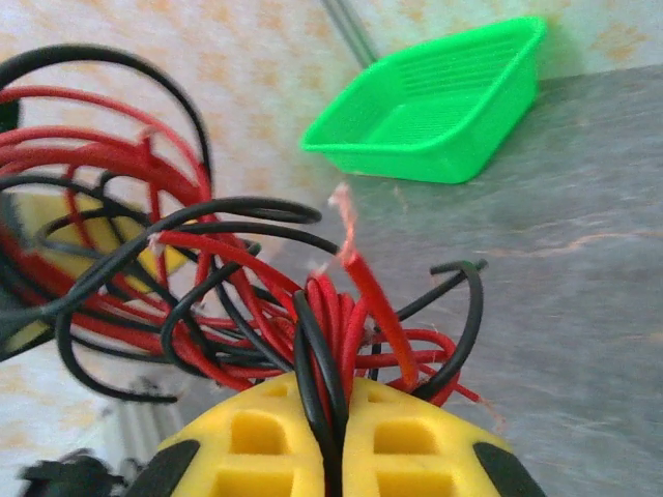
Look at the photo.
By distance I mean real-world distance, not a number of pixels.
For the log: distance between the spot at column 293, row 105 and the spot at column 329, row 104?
6.8 cm
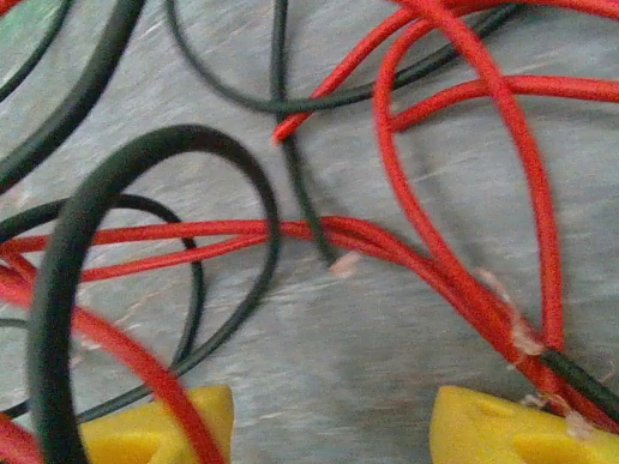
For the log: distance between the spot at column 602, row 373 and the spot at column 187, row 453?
6.9 cm
